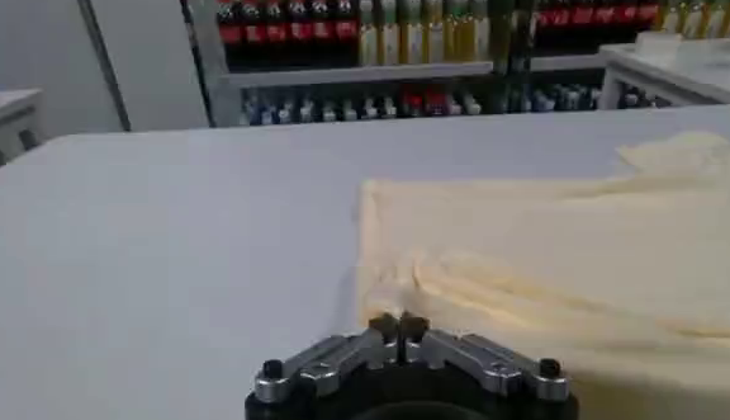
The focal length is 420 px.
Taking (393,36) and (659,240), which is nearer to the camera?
(659,240)

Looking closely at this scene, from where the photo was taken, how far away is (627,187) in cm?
44.9

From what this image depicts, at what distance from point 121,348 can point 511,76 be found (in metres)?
1.290

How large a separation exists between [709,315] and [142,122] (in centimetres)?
223.1

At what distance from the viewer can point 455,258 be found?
34.7 cm

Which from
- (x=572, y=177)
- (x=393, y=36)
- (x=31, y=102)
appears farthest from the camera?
(x=393, y=36)

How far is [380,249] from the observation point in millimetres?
375

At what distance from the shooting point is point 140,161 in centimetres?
58.3

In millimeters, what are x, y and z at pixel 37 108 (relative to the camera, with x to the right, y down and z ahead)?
(-781, -241, 1011)

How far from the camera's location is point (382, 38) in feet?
4.366

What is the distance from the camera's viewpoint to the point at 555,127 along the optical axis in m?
0.624

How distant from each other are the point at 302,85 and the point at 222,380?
1.445m

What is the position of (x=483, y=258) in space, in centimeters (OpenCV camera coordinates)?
(10.0, 4.1, 35.1)

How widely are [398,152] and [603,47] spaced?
0.960 meters

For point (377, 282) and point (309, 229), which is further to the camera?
point (309, 229)

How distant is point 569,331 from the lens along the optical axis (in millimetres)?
274

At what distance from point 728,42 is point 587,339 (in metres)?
1.368

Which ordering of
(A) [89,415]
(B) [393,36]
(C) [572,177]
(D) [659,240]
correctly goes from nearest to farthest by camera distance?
(A) [89,415] < (D) [659,240] < (C) [572,177] < (B) [393,36]

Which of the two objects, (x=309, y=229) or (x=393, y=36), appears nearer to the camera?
(x=309, y=229)

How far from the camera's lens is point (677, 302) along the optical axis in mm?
301

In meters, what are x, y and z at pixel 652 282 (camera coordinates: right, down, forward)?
(0.226, 0.057, 0.321)

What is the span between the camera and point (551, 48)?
1394mm

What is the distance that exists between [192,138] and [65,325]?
396 mm
